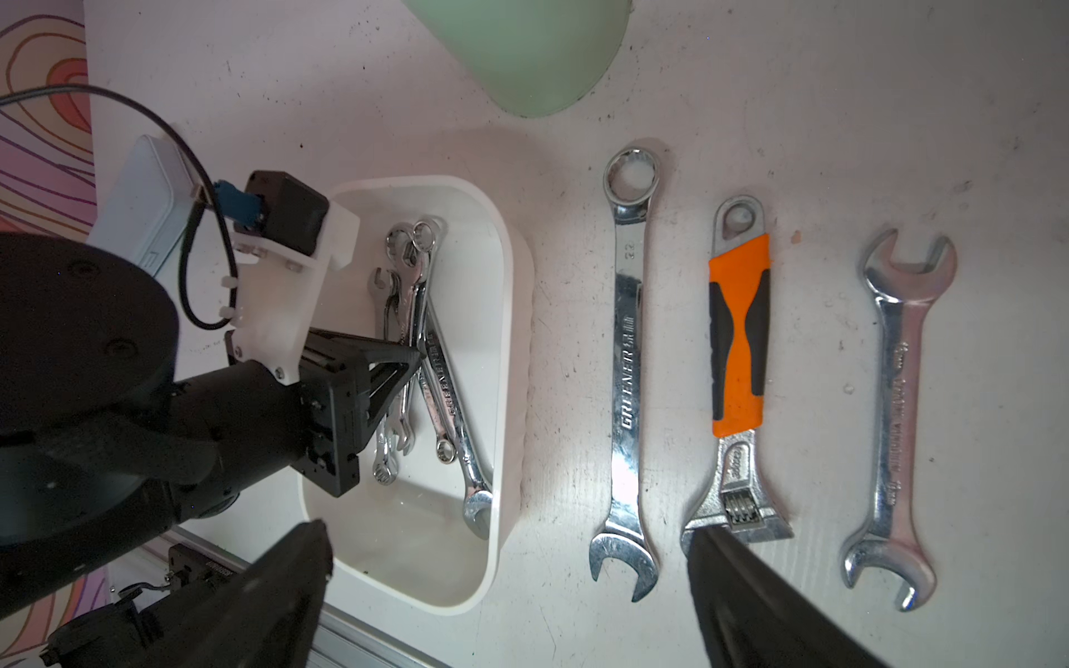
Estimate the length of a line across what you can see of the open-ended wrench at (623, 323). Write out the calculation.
Real size: about 24.1 cm
Endpoints: (623, 150), (623, 561)
Apparent size = 561 - 150 = 411 px
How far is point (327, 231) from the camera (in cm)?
20.1
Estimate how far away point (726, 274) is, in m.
0.20
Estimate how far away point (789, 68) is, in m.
0.20
